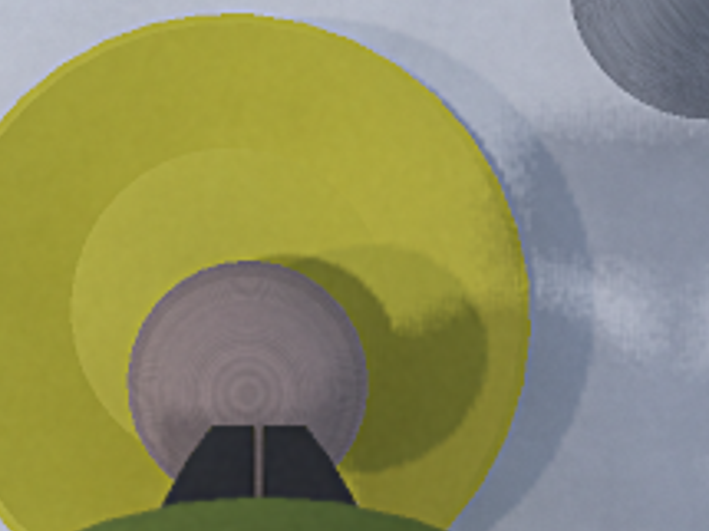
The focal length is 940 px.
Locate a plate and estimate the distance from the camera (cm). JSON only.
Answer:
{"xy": [189, 192], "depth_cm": 28.3}

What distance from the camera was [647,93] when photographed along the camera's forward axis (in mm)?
294

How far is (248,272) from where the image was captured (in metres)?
0.24

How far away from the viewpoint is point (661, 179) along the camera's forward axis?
0.30m

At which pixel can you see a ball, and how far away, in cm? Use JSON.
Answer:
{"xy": [245, 364], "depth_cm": 22.1}

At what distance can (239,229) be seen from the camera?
0.933ft

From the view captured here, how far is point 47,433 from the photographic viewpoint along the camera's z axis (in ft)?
0.88
